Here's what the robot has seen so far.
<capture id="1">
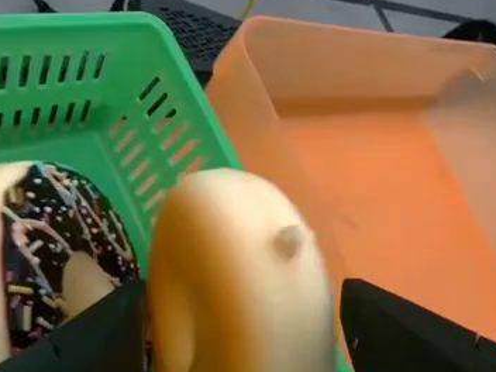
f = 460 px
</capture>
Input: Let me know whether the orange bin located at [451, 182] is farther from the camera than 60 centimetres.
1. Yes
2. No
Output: 2
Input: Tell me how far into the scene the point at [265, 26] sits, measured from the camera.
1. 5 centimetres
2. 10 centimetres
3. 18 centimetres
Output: 3
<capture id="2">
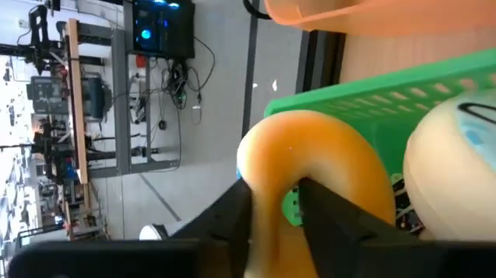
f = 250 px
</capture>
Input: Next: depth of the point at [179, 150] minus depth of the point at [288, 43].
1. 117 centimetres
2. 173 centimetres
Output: 1
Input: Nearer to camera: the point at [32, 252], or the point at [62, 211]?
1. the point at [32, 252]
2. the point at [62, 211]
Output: 1
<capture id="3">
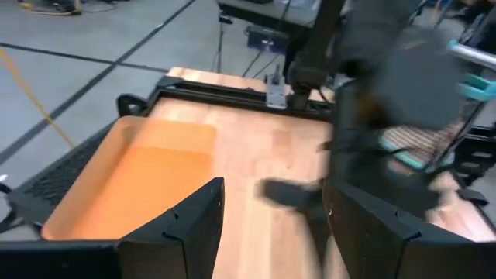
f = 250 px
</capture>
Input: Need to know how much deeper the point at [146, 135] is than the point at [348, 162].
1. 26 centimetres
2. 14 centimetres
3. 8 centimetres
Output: 1
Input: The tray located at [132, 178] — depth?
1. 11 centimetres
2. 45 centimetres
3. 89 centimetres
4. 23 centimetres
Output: 2
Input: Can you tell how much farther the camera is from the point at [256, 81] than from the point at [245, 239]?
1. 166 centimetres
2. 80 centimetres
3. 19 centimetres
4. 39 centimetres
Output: 4
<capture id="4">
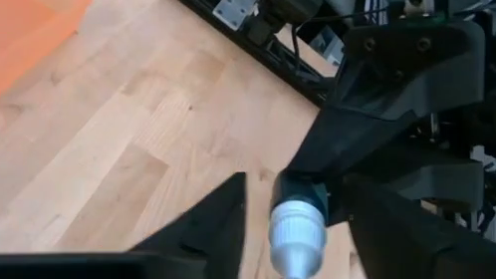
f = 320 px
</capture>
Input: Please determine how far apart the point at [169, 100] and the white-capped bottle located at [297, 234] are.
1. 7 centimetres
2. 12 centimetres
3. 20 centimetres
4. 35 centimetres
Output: 4
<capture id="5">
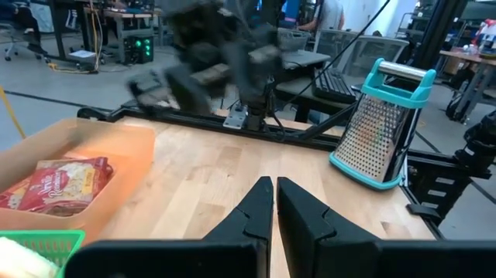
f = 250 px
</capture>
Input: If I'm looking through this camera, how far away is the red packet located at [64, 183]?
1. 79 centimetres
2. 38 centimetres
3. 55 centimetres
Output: 2
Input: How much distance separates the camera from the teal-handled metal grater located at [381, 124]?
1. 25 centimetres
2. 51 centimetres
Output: 2
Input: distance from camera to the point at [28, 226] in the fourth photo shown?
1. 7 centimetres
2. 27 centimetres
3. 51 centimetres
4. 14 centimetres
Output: 2
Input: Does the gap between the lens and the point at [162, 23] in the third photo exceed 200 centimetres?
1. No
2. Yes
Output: 2
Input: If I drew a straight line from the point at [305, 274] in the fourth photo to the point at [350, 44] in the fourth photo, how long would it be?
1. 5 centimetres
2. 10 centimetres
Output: 2
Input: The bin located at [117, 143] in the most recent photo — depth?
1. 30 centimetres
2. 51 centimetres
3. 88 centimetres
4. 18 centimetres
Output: 2
